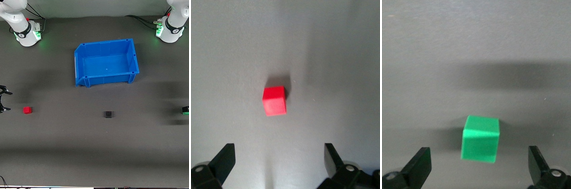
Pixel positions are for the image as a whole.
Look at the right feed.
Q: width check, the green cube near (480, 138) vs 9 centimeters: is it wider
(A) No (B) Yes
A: (A) No
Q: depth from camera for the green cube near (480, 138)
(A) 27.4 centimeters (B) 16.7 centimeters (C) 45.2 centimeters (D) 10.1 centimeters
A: (B) 16.7 centimeters
